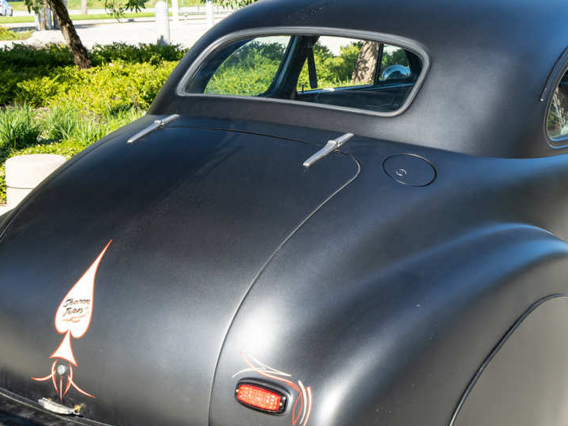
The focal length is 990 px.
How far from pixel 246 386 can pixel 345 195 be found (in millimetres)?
722

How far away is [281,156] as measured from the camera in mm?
3365

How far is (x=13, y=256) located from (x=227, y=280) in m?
0.87

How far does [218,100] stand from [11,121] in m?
6.80

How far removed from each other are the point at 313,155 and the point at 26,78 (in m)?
11.6

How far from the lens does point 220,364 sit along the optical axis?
280 centimetres

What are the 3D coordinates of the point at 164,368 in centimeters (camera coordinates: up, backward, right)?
(-45, -287, -34)

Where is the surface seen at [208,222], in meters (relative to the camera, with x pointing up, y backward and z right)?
(-0.03, -3.13, -0.23)

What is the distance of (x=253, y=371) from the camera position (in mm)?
2743

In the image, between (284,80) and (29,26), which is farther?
(29,26)

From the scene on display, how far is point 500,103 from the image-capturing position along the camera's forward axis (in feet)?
11.3

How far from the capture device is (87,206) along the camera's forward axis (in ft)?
11.2

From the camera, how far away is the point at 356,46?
3.99m

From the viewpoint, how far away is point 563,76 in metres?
3.72

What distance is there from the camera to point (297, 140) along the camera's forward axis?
11.4 ft

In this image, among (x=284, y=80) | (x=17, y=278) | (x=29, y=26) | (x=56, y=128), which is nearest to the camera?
(x=17, y=278)

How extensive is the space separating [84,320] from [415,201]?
1089mm

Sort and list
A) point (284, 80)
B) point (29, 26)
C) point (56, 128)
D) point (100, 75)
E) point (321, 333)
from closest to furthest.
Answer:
1. point (321, 333)
2. point (284, 80)
3. point (56, 128)
4. point (100, 75)
5. point (29, 26)

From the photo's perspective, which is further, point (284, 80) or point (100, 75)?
point (100, 75)

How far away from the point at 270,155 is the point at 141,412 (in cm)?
98

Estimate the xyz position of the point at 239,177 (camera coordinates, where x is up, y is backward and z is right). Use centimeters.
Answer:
(12, -329, -14)

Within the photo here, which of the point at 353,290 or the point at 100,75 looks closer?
the point at 353,290

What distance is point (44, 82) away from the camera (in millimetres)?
13701
